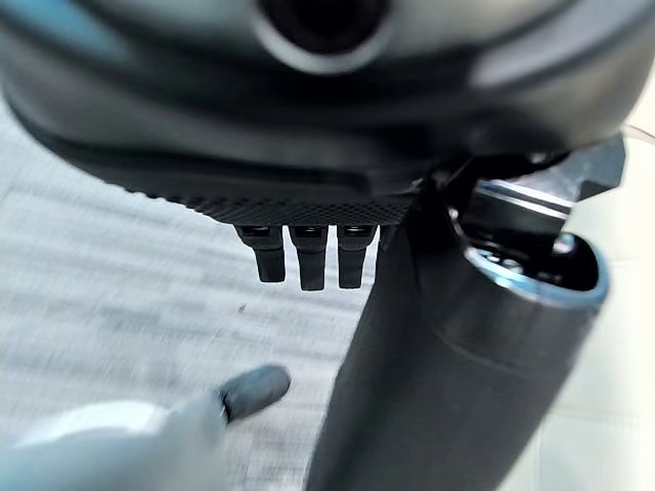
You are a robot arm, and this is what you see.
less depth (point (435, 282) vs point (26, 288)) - Point (435, 282).
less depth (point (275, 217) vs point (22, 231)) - Point (275, 217).
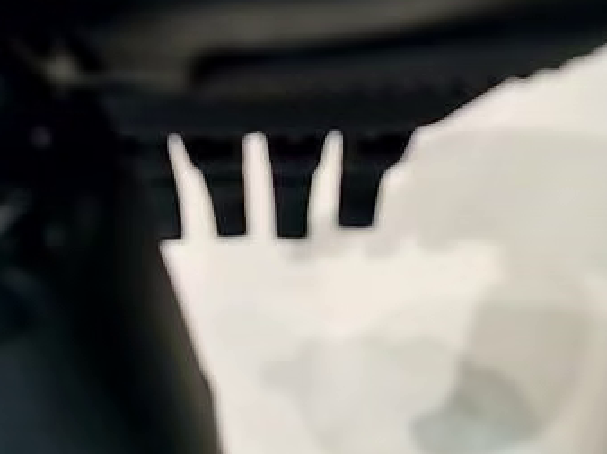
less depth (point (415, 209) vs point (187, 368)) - Point (187, 368).
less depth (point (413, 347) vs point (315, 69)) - Point (315, 69).
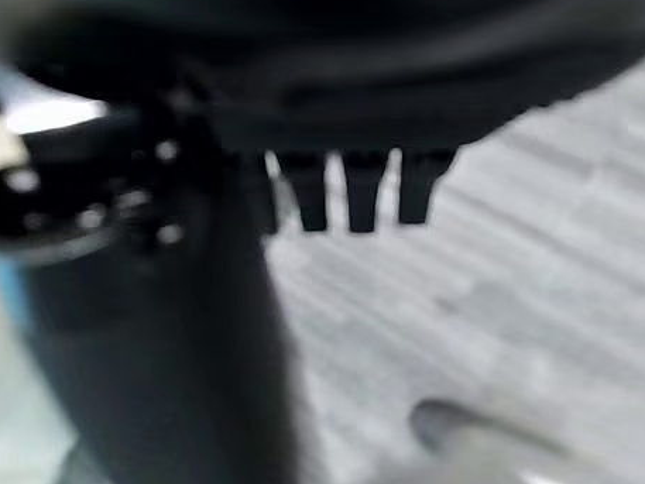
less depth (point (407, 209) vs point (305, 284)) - Point (407, 209).
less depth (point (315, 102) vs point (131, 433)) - Point (315, 102).
